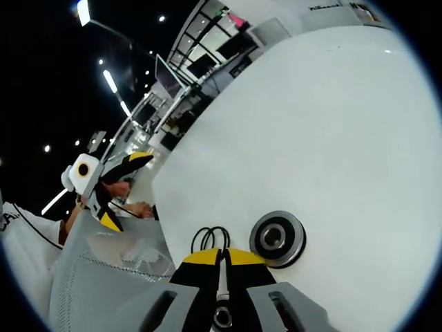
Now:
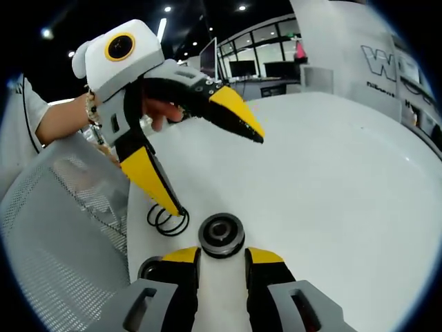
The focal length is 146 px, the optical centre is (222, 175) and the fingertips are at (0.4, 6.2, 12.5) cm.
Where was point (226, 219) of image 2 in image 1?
[274, 220]
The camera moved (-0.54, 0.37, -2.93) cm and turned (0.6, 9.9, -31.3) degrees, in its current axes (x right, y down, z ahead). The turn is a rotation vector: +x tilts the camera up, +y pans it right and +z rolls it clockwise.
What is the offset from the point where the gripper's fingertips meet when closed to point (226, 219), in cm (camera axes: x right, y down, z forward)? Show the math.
Same point in image 1: (274, 220)
Lens distortion: too large to triangulate
Depth ≈ 13.1 cm
Right of the camera ≈ 0.4 cm
Down from the camera ≈ 4.1 cm
Offset = (right, down, depth) - fingertips = (0.4, 4.1, 13.1) - (0.4, 6.2, 12.5) = (0.0, -2.1, 0.6) cm
Between the fingers? no
